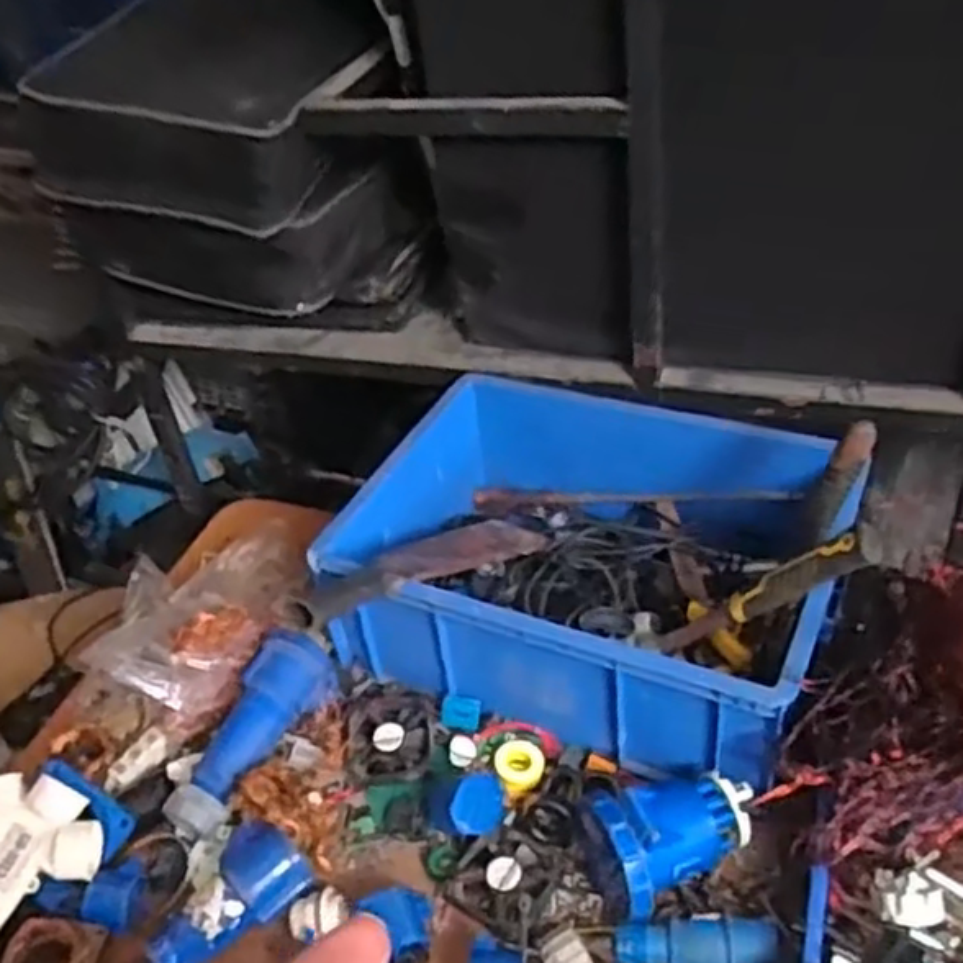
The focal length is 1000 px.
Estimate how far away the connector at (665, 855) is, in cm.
85.2
